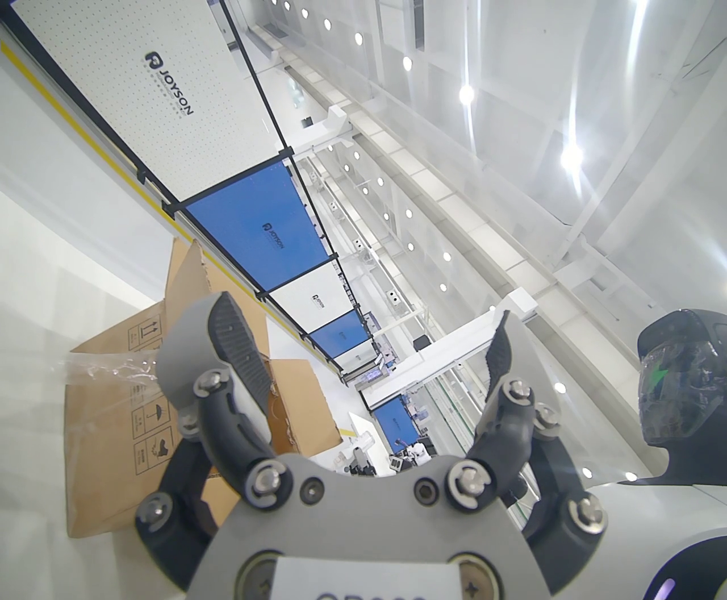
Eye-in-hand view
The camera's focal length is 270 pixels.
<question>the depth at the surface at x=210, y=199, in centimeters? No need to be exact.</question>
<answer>237 centimeters or so.</answer>
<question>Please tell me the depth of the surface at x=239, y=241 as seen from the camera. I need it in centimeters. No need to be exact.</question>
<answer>Roughly 284 centimeters from the viewpoint.</answer>
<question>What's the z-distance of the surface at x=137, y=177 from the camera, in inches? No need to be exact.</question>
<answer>Close to 79 inches.</answer>
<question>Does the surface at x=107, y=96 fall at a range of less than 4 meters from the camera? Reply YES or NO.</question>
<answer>YES</answer>
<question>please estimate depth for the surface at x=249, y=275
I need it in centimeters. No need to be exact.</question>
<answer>326 centimeters from the camera.</answer>
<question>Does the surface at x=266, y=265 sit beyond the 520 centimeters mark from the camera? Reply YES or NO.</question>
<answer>NO</answer>
